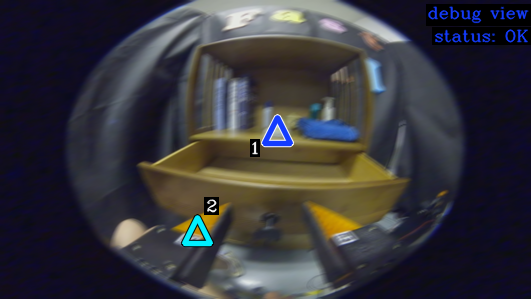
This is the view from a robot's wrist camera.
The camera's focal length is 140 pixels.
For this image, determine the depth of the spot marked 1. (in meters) 0.376 meters
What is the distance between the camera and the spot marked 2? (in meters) 0.082 meters
